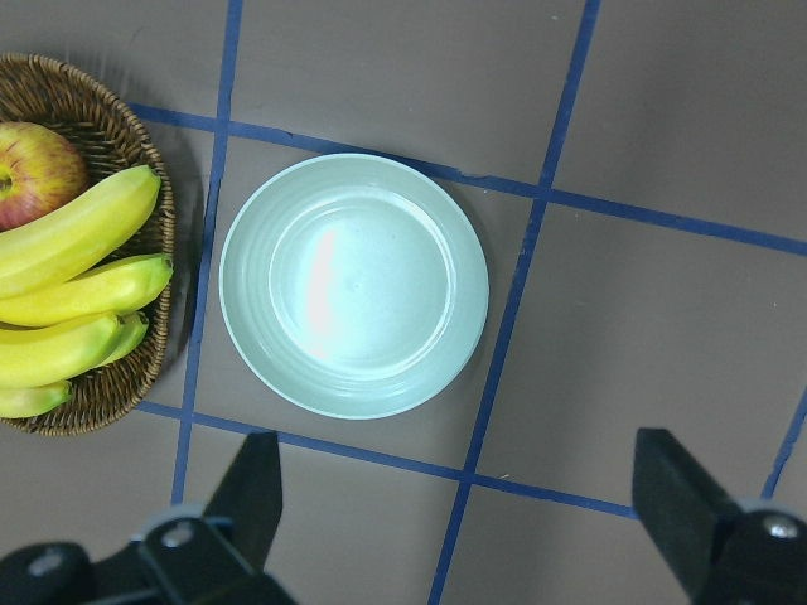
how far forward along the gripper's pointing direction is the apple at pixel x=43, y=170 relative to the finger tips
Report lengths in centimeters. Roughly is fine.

About 23 cm.

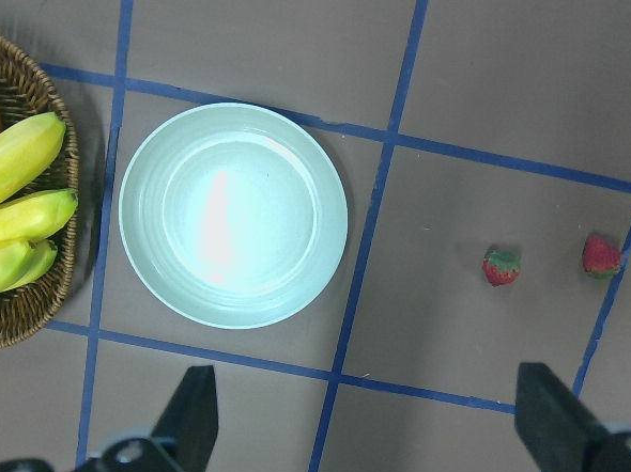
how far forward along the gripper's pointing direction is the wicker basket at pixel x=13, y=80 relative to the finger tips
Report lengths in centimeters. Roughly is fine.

About 28 cm.

